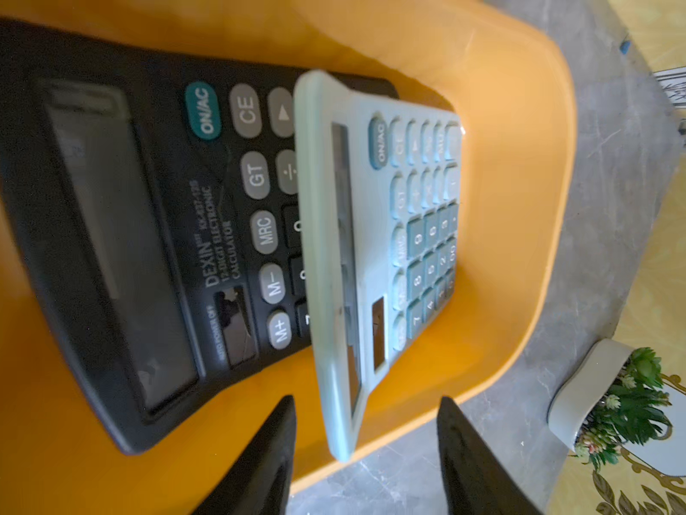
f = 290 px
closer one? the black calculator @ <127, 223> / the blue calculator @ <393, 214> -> the black calculator
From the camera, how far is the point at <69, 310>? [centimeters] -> It's 8.0 centimeters away.
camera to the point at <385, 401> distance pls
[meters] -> Somewhere near 0.141 meters.
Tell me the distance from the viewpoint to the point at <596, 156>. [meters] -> It's about 0.278 meters away.
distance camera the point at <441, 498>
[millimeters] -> Looks like 302 millimeters.
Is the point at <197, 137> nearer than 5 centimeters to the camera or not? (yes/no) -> no
